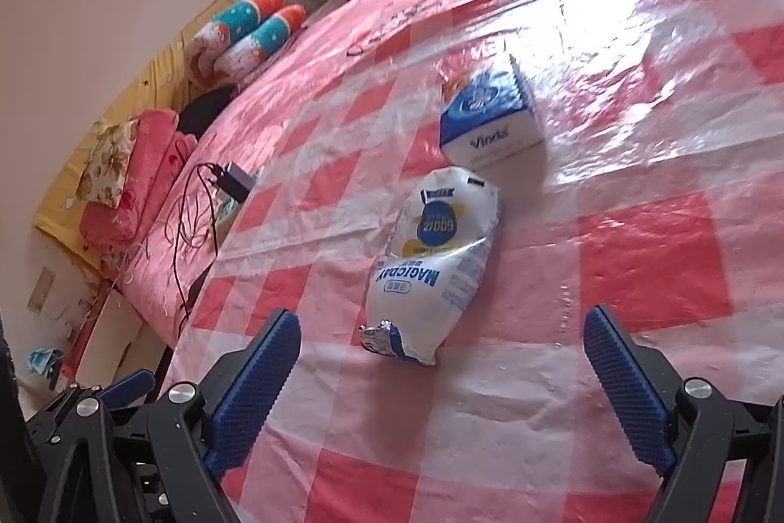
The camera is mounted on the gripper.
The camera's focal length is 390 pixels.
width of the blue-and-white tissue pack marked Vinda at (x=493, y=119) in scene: 5.3cm
